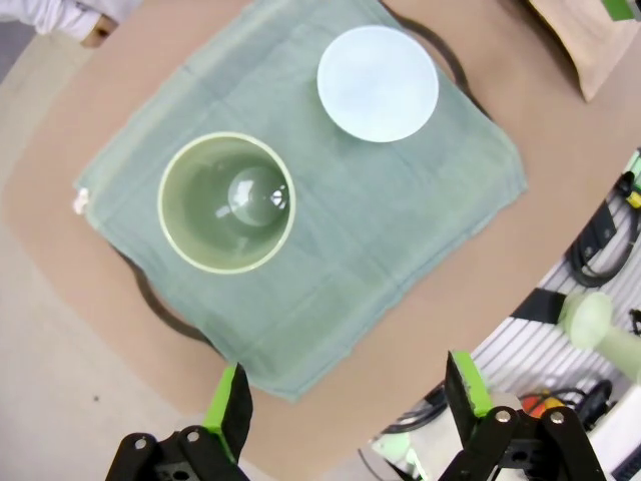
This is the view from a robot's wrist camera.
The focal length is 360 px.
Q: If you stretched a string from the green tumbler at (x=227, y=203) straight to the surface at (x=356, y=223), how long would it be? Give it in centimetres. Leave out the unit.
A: 13.4
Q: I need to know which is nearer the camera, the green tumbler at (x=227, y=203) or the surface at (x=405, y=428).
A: green tumbler at (x=227, y=203)
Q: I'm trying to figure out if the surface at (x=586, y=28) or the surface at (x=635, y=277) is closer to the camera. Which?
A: surface at (x=586, y=28)
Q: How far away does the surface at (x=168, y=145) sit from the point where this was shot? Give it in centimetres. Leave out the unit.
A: 35.0
